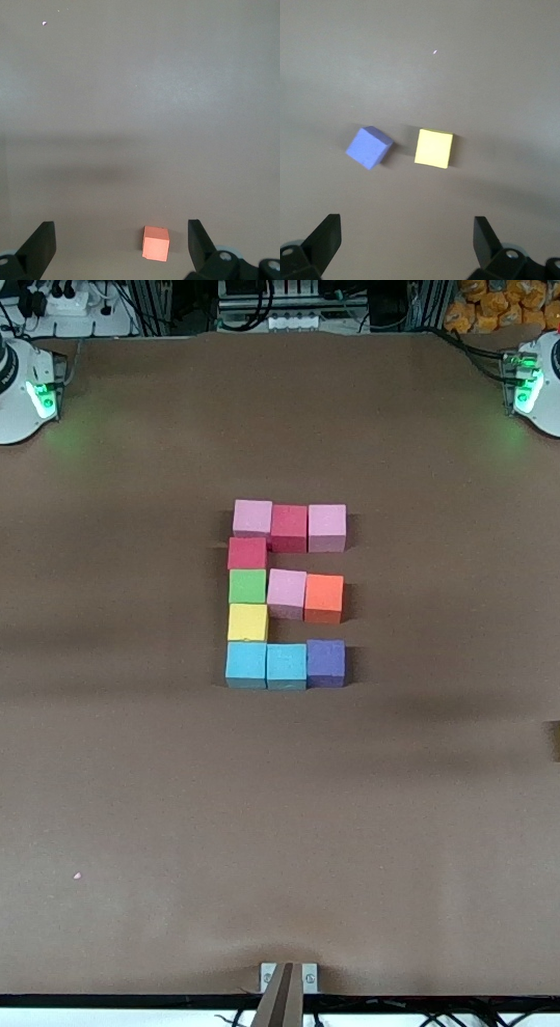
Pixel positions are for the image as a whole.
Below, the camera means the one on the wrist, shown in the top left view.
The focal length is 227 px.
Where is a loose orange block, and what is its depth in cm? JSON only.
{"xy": [156, 243], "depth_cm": 56.4}
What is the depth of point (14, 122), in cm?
58.4
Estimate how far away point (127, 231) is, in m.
0.620
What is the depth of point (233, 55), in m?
0.547
